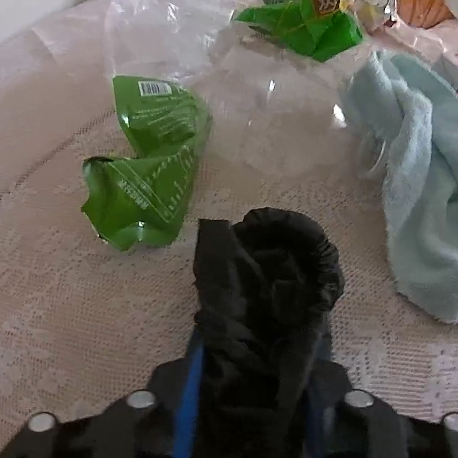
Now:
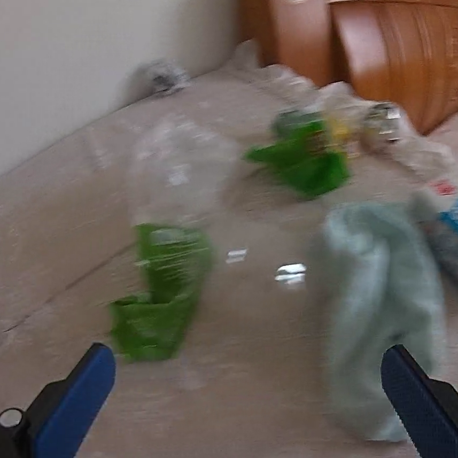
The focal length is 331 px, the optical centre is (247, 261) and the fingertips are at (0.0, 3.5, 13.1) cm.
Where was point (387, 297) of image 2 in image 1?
[436, 153]
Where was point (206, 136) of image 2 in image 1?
out of view
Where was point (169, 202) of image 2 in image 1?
[151, 59]
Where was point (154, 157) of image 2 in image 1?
[132, 11]
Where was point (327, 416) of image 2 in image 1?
[394, 298]
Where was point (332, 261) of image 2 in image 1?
[386, 98]
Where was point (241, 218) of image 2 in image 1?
[240, 78]
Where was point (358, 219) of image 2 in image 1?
[395, 68]
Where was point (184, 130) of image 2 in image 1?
out of view
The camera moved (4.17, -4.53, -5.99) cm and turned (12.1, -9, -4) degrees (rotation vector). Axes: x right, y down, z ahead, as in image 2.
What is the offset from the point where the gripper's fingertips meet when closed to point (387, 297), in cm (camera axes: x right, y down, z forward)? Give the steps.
Match in image 1: (436, 153)
Lens distortion: too large to triangulate
Estimated depth ≈ 20.5 cm
Right of the camera ≈ 9.3 cm
Down from the camera ≈ 2.4 cm
Offset = (right, down, depth) - fingertips = (9.3, 2.4, 20.5) - (0.0, 3.5, 13.1) = (9.3, -1.1, 7.4) cm
Between the fingers? no
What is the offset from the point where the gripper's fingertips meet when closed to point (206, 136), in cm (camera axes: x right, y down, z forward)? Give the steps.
Match in image 1: out of view, so can't triangulate
Estimated depth ≈ 29.1 cm
Right of the camera ≈ -3.8 cm
Down from the camera ≈ -11.6 cm
Offset = (right, down, depth) - fingertips = (-3.8, -11.6, 29.1) - (0.0, 3.5, 13.1) = (-3.8, -15.1, 16.0) cm
Between the fingers? no
